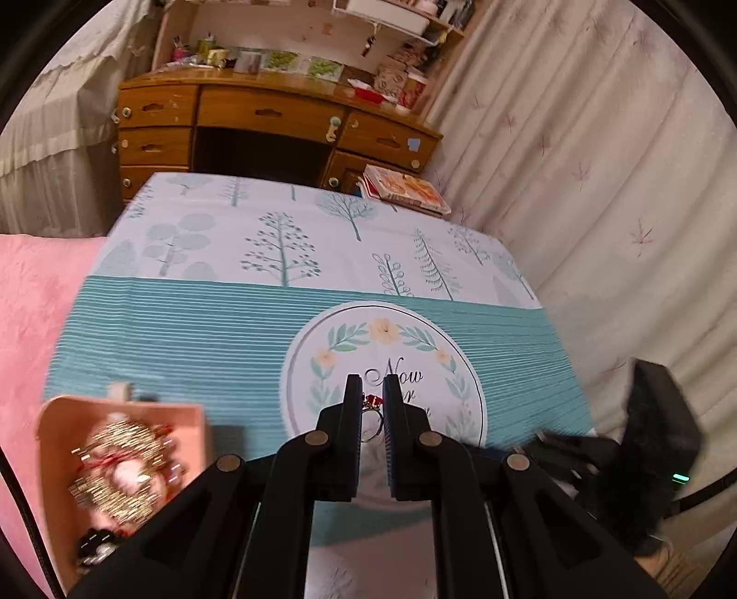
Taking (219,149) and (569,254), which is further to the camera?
(219,149)

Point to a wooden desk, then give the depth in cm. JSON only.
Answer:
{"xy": [277, 125], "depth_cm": 72.8}

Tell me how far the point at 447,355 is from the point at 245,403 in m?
0.21

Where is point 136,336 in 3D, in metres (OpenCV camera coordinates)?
(-0.193, 0.020, 0.178)

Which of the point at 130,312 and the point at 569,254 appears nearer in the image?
the point at 130,312

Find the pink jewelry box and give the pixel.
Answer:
[125, 456]

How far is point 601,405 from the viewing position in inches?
14.51

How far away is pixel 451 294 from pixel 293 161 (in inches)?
31.29

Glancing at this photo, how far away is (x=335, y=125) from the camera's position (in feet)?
2.52

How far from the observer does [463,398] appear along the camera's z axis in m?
0.27

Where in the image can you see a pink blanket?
(32,323)

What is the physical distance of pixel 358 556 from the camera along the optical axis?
145 mm

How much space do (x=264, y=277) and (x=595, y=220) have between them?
578 mm

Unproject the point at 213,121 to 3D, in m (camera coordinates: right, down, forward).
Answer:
(-0.496, -0.615, 0.658)

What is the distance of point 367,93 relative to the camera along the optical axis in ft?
2.73

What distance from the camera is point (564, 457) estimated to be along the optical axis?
146 mm

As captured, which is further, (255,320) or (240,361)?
(255,320)

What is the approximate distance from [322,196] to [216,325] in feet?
0.85

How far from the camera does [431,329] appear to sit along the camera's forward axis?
1.007ft

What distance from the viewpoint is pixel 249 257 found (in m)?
0.28
